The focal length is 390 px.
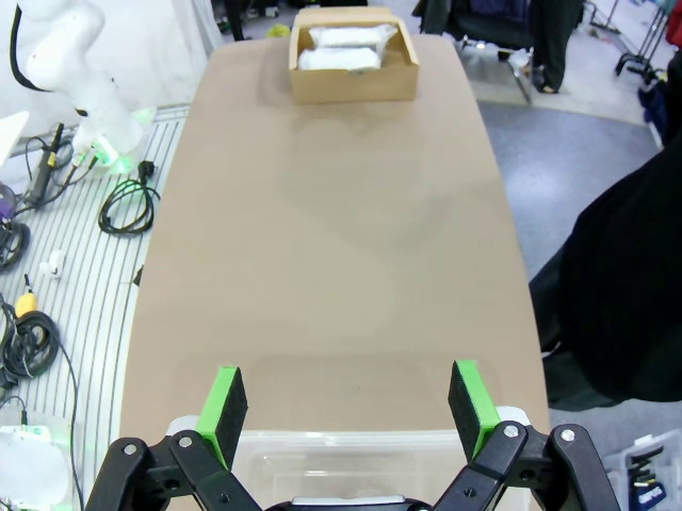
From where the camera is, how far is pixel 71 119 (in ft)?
5.940

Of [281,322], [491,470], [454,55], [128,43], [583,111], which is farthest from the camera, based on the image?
[583,111]

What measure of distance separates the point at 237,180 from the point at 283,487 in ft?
1.598

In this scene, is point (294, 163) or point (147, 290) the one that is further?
point (294, 163)

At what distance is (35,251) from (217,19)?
7.903ft

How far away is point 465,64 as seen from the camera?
219.7cm

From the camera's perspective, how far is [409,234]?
1.917ft

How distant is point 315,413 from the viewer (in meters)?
0.469

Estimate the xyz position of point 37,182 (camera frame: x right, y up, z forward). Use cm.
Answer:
(-79.9, 21.4, 78.8)

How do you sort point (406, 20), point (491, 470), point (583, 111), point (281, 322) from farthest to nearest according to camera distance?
point (406, 20) → point (583, 111) → point (281, 322) → point (491, 470)

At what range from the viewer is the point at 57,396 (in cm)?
59.6

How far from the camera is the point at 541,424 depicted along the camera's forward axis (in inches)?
17.47

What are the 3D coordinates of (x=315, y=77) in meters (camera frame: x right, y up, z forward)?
(-0.047, 0.348, 0.669)

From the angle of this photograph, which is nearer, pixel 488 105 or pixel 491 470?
pixel 491 470

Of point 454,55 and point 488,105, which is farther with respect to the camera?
point 488,105

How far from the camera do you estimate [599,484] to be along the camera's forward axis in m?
0.076

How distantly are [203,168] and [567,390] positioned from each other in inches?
33.33

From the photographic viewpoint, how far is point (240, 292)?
54.9 centimetres

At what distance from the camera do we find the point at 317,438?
1.195 ft

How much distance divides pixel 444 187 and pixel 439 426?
376 mm

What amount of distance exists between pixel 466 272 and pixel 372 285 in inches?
5.55

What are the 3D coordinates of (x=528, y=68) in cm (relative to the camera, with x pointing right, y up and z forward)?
(125.9, 131.5, 217.9)

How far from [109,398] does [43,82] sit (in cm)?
64.2
